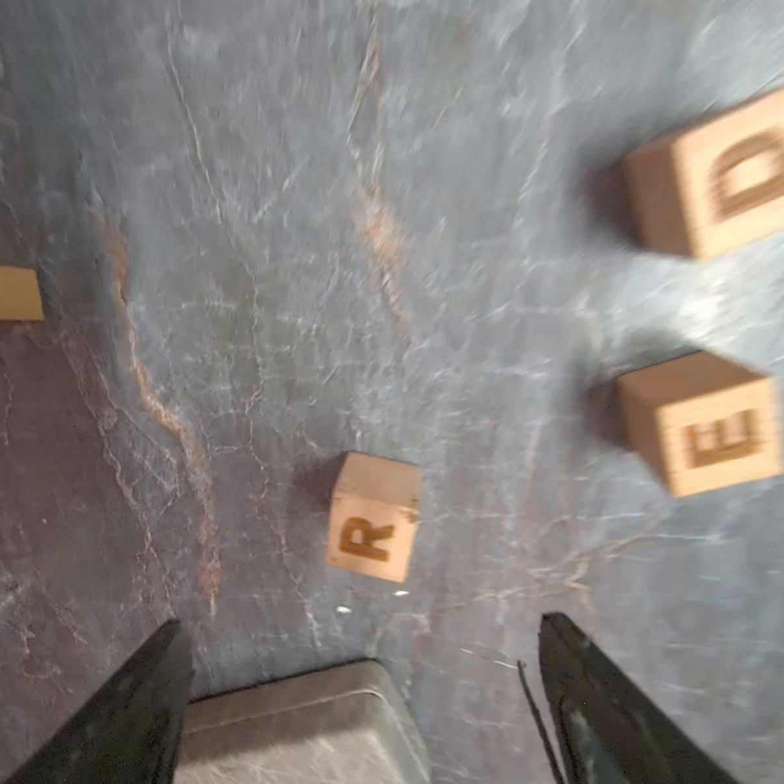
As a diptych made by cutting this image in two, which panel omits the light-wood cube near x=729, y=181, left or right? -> Left.
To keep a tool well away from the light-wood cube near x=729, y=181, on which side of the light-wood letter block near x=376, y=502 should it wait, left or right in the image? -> Left.
